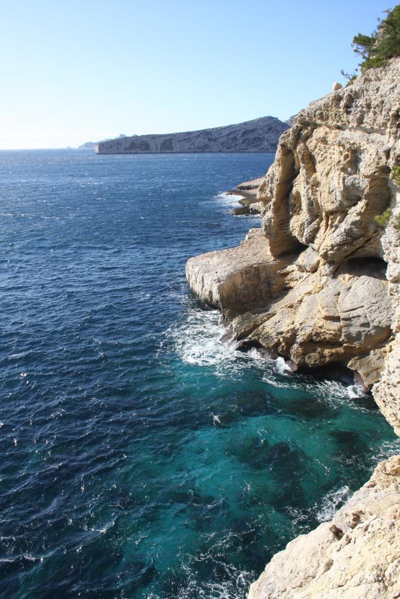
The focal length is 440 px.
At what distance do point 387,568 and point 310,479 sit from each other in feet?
43.4

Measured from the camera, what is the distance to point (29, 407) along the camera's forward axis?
1090 inches

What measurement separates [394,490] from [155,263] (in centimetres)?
4281

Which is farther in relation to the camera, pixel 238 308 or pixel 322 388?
pixel 238 308

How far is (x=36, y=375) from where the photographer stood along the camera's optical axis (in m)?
30.8

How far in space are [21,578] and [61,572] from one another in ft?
5.01

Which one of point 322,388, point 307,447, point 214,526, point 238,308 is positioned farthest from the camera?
point 238,308

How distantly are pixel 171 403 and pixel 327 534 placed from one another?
16.1 metres

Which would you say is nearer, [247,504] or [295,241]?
[247,504]

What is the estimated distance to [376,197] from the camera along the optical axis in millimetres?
24828

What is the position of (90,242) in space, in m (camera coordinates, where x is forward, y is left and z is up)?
(63.16, 15.64, 8.21)

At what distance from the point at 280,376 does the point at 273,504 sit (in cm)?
1092

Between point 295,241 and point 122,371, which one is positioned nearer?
point 122,371

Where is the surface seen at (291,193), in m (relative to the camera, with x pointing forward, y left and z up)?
(35.50, -7.34, 8.53)

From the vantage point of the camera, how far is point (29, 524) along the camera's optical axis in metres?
20.0

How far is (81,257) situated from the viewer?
184 ft

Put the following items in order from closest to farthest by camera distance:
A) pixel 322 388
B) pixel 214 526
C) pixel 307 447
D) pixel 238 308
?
pixel 214 526 < pixel 307 447 < pixel 322 388 < pixel 238 308

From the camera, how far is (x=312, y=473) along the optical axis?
22016 millimetres

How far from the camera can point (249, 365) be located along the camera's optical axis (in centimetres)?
3155

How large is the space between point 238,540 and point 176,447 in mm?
6649

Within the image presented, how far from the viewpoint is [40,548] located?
18844 millimetres

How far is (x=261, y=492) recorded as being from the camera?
21125 millimetres

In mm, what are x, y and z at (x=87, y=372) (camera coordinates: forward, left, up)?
(31219, 7944, -5204)
